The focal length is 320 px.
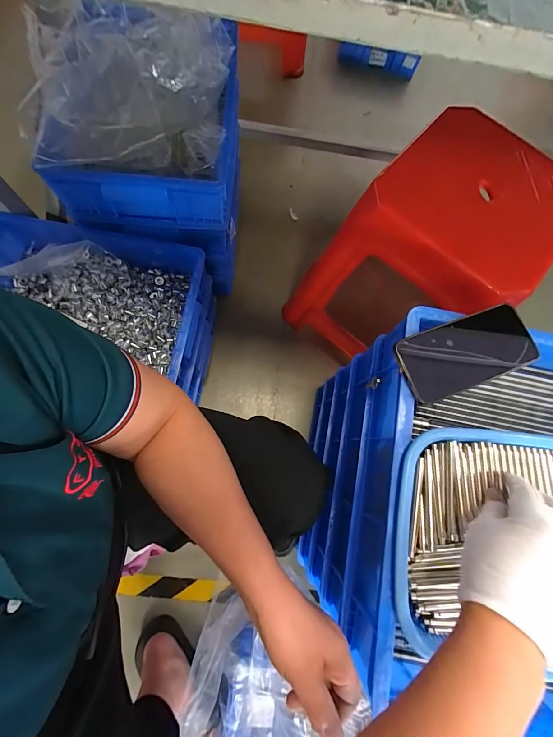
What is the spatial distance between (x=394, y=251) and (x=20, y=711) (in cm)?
59.4

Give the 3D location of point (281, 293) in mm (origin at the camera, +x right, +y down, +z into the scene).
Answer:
(14, -227, 942)

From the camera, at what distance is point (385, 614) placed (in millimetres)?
311

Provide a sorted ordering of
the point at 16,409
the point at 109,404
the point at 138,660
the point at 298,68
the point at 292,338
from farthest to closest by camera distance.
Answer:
1. the point at 298,68
2. the point at 292,338
3. the point at 138,660
4. the point at 109,404
5. the point at 16,409

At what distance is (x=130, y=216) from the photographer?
1.858ft

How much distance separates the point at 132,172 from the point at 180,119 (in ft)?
0.444

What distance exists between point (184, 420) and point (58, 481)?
0.467 ft

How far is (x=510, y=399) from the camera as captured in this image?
433 mm

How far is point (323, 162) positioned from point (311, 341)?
647mm

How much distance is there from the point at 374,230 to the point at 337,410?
33.8cm

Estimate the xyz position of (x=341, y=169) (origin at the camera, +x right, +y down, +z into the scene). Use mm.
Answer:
(225, -690, 1074)

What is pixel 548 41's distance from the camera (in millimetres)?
175

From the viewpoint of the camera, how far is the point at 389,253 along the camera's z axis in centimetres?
50.6

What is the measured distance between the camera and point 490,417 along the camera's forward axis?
0.430m

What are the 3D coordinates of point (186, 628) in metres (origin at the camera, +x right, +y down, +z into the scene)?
(-0.194, 0.556, 0.719)

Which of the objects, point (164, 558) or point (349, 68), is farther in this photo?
point (349, 68)

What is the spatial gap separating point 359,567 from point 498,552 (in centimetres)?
18.5

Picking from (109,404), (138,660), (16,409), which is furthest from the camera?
(138,660)

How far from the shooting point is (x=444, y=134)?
19.85 inches

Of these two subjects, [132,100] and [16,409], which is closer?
[16,409]

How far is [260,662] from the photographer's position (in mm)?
620

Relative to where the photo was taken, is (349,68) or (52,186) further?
(349,68)

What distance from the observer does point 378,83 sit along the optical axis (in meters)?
1.151
